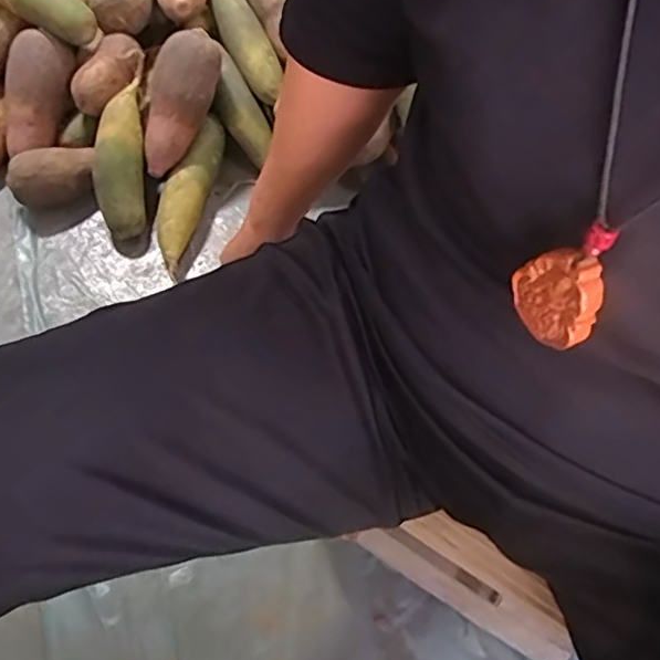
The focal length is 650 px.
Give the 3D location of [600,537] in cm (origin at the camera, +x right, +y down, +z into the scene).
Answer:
(12.4, 9.4, 31.7)

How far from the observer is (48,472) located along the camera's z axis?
288 millimetres

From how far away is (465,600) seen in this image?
0.624 m

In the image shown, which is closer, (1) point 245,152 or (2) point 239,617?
(2) point 239,617

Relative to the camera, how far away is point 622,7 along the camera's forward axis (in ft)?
0.580

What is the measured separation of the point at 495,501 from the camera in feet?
1.098

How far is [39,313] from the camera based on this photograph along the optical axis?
74.2cm

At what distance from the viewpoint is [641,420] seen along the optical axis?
0.279 m

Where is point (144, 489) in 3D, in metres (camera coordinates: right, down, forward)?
(-0.091, 0.076, 0.320)

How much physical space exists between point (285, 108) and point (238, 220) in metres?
0.397

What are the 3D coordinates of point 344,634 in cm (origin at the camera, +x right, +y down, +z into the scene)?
(1.1, 27.5, 62.5)

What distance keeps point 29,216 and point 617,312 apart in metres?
0.746

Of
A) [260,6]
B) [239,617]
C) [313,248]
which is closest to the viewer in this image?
[313,248]

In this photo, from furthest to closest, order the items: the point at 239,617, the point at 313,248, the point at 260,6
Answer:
the point at 260,6 > the point at 239,617 > the point at 313,248

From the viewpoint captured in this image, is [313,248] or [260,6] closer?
[313,248]

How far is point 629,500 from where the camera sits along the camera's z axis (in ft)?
0.970

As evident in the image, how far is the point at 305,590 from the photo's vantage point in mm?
635

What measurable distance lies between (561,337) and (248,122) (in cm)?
66.9

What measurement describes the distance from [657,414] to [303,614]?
446 millimetres

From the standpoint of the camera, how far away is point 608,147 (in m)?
0.202

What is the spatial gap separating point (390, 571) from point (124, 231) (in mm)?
483

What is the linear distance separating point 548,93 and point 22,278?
2.330ft
